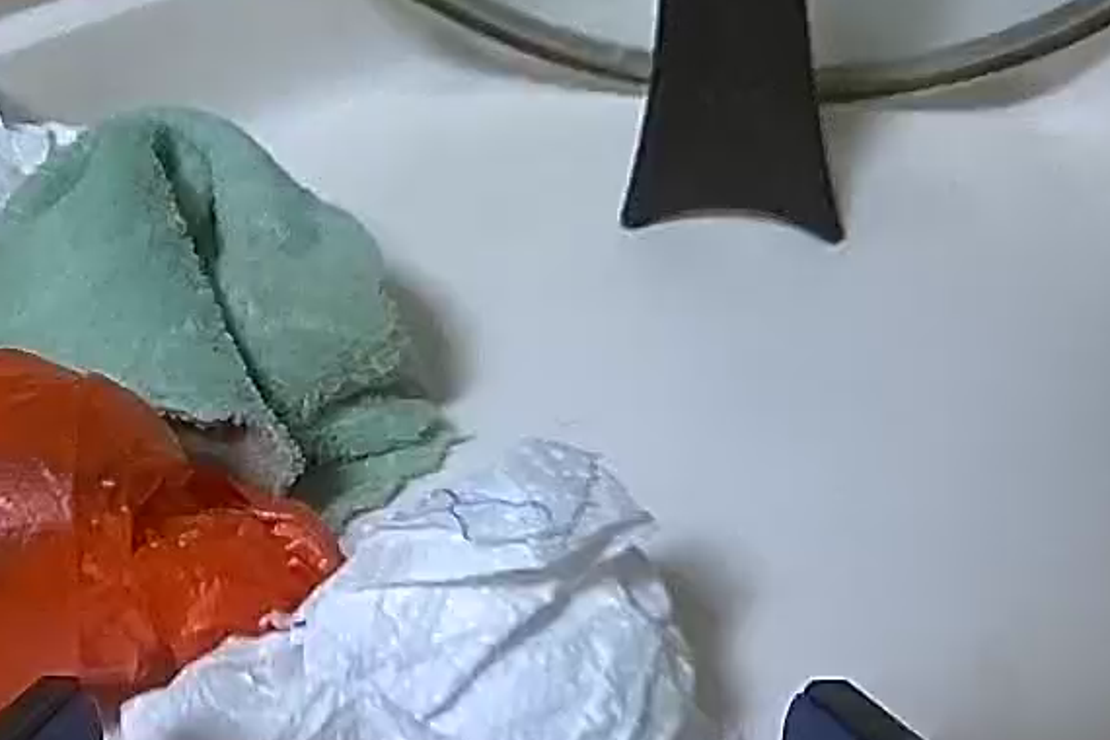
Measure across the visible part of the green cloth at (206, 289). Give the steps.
Real size ≈ 10.3 cm
Opposite edges: (7, 200), (427, 388)
Apparent size = √((427 − 7)² + (388 − 200)²) = 460 px
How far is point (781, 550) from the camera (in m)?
0.274
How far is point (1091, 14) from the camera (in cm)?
39.1
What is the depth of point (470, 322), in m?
0.354
